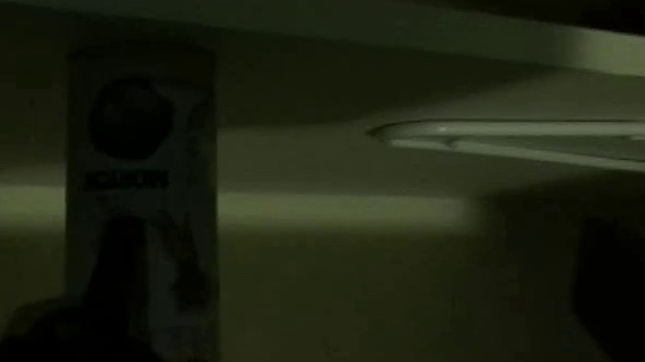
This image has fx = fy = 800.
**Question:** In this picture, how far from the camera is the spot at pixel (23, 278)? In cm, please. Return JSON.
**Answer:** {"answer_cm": 51.3}

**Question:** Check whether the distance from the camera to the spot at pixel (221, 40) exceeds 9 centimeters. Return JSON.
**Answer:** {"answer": true}

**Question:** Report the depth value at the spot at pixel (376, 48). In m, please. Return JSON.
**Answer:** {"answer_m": 0.214}

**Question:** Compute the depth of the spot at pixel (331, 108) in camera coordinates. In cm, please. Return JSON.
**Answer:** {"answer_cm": 29.3}

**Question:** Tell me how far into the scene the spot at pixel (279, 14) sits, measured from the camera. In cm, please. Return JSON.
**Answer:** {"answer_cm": 19.5}

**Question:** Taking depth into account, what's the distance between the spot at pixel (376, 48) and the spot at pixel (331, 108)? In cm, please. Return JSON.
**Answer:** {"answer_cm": 8.1}

